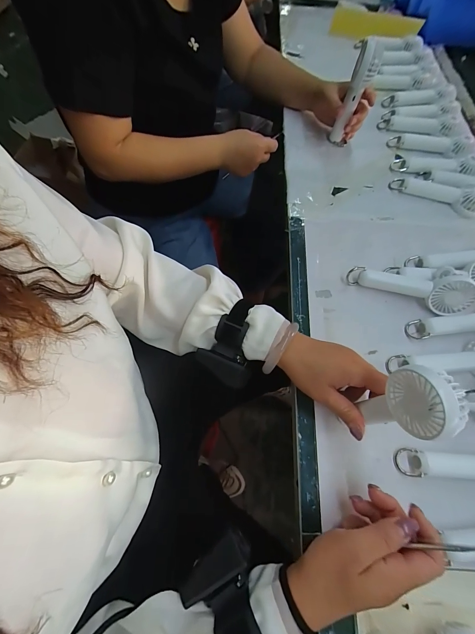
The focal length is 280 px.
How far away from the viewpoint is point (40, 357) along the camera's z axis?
172mm

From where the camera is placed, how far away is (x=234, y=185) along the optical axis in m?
0.701

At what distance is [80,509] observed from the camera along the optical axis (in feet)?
0.613

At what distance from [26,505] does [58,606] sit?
6.0 cm

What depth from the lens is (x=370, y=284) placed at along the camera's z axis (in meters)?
0.409

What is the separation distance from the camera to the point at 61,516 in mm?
177

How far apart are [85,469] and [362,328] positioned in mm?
354

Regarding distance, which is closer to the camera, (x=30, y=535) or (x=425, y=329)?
(x=30, y=535)

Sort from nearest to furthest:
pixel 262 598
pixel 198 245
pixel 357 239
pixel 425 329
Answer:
pixel 262 598 → pixel 425 329 → pixel 357 239 → pixel 198 245

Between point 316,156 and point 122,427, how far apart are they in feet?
1.852

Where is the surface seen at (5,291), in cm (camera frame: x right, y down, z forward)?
(-11.6, -1.3, 13.7)

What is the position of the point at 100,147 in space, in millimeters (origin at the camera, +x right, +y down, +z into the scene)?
(-210, -260, 422)

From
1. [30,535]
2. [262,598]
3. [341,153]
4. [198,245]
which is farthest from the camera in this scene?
[198,245]

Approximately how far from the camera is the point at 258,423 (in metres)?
1.001

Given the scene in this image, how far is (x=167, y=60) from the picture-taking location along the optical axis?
411 millimetres

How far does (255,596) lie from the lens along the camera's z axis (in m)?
0.235

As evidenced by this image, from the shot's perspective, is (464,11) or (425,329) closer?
(425,329)

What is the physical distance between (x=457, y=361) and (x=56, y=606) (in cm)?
45.6

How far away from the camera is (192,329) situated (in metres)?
0.324

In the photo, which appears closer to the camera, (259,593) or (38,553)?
(38,553)

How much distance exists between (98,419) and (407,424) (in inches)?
9.92

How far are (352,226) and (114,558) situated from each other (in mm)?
529

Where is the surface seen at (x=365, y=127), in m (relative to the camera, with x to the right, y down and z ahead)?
(0.269, -0.397, 0.584)
